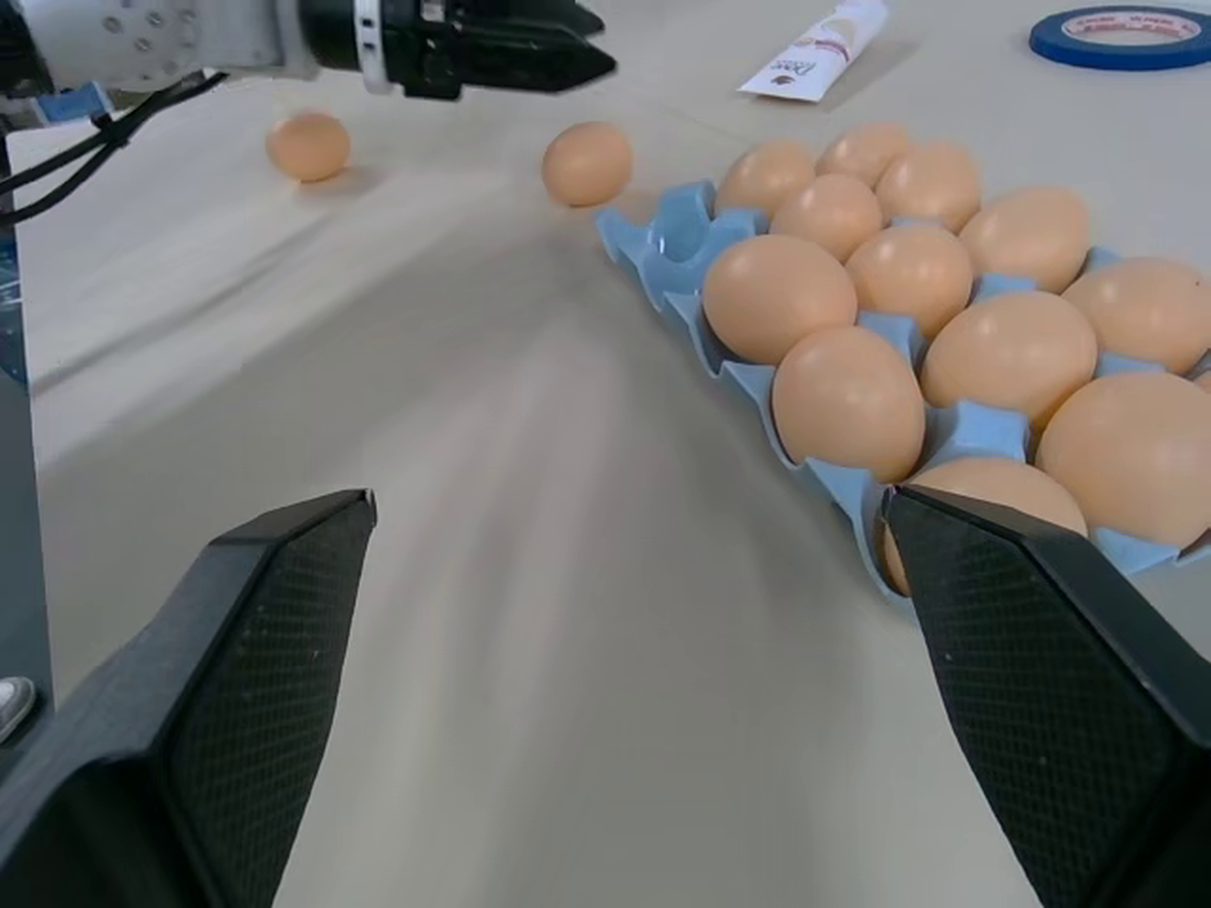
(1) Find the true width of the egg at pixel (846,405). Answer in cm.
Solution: 4.2 centimeters.
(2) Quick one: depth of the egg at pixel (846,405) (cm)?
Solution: 20.7 centimeters.
